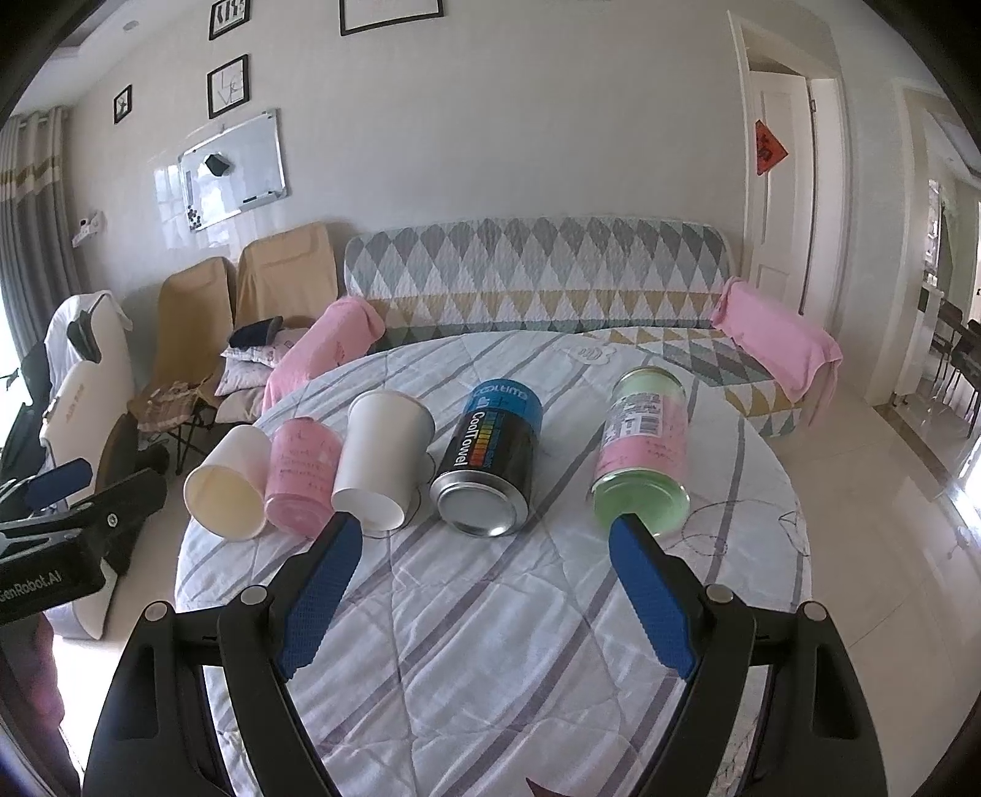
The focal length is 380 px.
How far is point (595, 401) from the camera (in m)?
0.36
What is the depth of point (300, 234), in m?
1.27
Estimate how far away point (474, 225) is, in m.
1.27
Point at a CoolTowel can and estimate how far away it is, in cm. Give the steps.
Position in the image: (491, 453)
Edges: (446, 451), (534, 463)
Apparent span = sqrt((534 - 446)^2 + (463 - 451)^2) = 89 px
Real span ≈ 5.7 cm
Depth = focal length * real span / apparent span = 380 * 5.7 / 89 = 24.3 cm
